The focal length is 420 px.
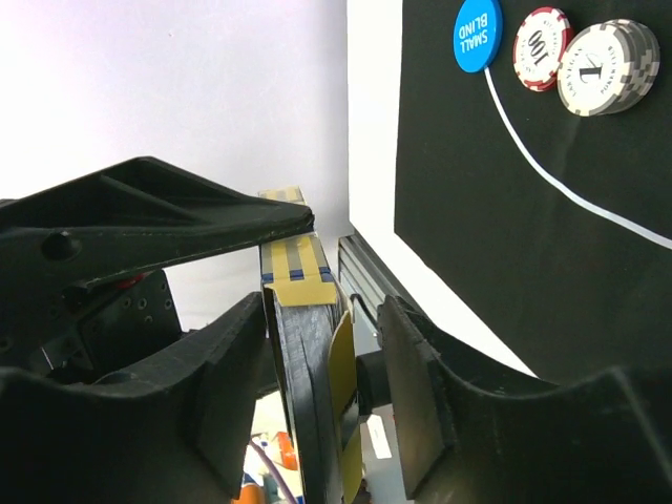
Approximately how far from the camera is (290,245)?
0.141m

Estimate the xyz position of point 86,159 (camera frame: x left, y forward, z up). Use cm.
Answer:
(33.7, 55.8, 12.5)

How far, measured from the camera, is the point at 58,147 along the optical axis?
1.777ft

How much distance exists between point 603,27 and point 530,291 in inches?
6.35

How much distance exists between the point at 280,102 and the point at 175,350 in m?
0.557

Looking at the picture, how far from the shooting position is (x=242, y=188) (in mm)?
635

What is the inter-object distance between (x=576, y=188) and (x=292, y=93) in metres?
0.455

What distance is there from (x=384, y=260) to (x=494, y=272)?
23.3cm

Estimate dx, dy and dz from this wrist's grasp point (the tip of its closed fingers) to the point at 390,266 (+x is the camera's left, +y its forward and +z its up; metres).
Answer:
(-0.074, 0.377, -0.001)

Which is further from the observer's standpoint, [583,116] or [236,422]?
[583,116]

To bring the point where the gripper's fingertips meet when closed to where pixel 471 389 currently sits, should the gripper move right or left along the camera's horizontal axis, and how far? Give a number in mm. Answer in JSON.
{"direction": "right", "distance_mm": 24}

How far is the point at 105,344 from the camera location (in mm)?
169

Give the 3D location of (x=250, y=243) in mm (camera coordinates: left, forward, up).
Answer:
(29, 143, 3)

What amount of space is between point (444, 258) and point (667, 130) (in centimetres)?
22.3

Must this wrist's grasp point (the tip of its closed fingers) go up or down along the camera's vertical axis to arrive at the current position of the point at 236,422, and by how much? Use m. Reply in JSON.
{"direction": "down", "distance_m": 0.024}

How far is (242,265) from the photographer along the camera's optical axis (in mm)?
701

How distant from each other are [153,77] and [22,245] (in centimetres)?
50.2

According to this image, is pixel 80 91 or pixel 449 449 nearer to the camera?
pixel 449 449

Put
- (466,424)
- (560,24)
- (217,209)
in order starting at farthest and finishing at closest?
(560,24), (217,209), (466,424)

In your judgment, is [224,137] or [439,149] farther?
[224,137]

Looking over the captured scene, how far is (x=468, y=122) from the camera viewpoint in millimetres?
317

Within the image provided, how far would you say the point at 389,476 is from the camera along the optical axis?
66.9 centimetres

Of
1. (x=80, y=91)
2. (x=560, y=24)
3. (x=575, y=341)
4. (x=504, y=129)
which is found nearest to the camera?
(x=560, y=24)

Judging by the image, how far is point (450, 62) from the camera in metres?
0.328

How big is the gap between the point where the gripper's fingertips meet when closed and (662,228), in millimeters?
161

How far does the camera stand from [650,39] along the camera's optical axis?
0.177 meters

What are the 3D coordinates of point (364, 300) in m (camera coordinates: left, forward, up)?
(-0.048, 0.642, -0.078)
